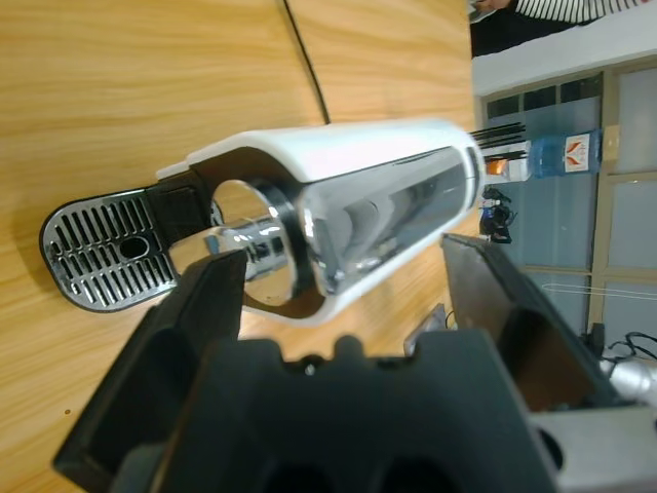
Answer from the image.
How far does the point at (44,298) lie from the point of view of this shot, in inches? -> 8.5in
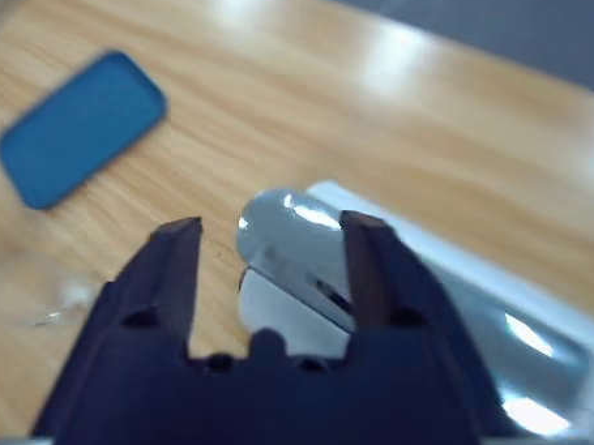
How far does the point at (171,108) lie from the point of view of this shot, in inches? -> 20.9in
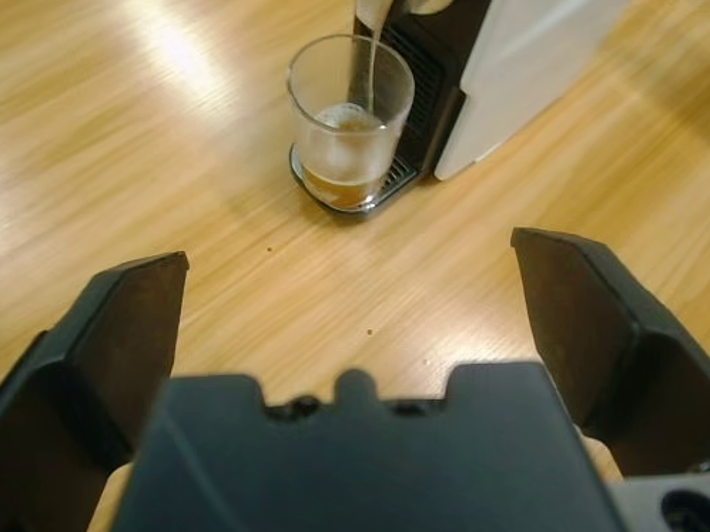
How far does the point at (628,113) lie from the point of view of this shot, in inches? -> 15.9in
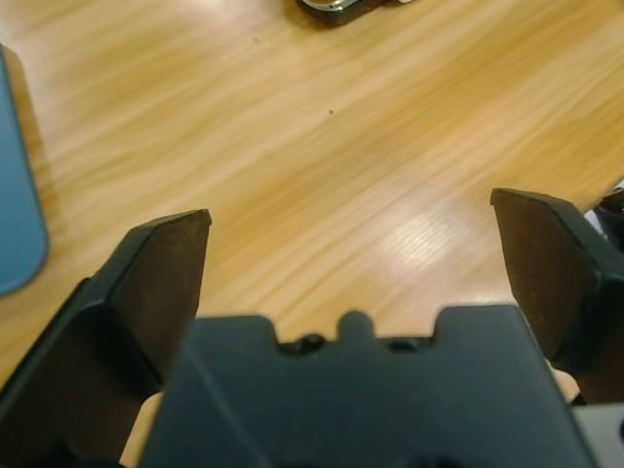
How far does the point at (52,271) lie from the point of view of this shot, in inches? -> 11.6in
